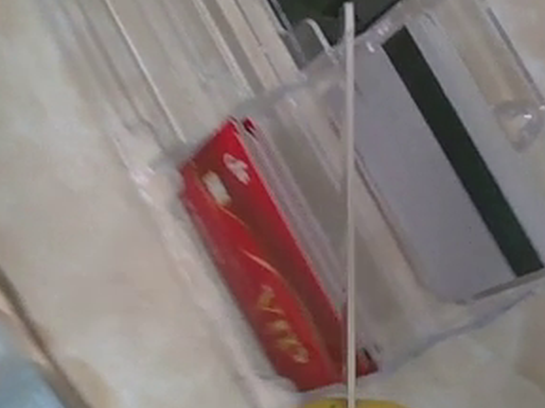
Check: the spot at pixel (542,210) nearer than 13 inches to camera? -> yes
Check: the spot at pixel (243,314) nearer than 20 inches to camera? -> yes
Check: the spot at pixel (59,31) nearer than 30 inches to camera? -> yes
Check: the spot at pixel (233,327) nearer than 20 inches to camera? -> yes
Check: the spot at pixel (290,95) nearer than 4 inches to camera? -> no
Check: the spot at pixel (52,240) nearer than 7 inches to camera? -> no
